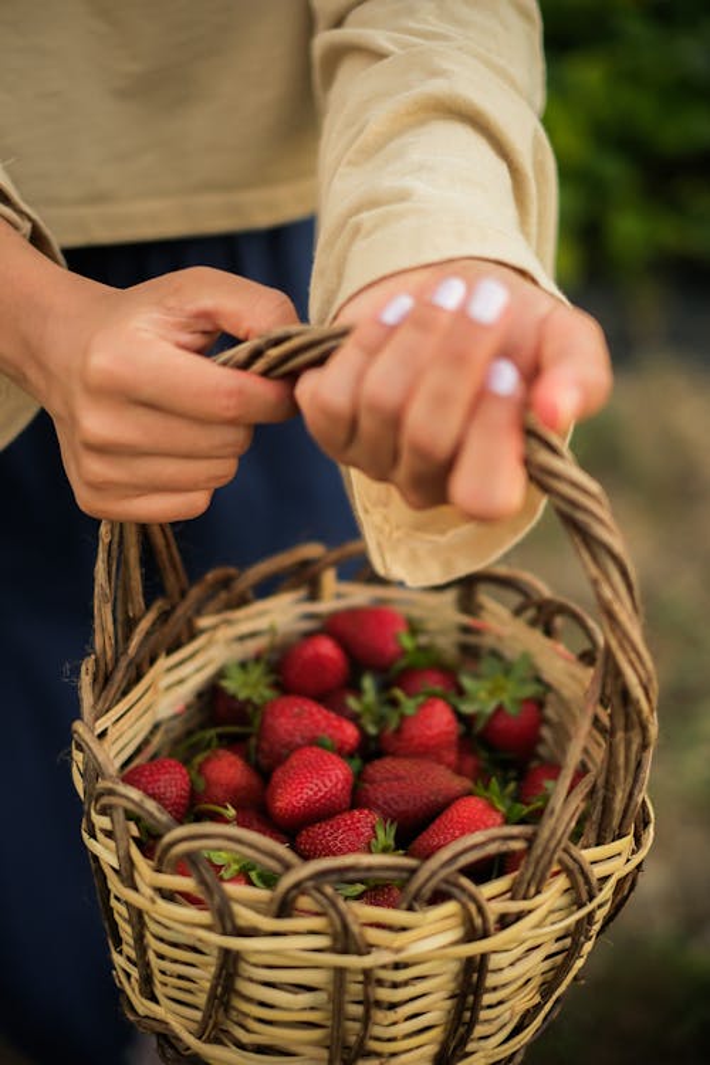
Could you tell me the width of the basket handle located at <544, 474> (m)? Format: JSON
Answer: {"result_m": 0.176}
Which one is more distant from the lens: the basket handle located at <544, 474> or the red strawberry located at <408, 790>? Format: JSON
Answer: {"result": "red strawberry"}
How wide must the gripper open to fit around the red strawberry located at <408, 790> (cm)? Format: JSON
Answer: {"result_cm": 2.8}
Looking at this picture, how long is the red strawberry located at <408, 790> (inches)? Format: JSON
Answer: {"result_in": 1.7}
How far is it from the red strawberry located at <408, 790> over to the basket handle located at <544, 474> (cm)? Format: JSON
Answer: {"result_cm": 16.6}
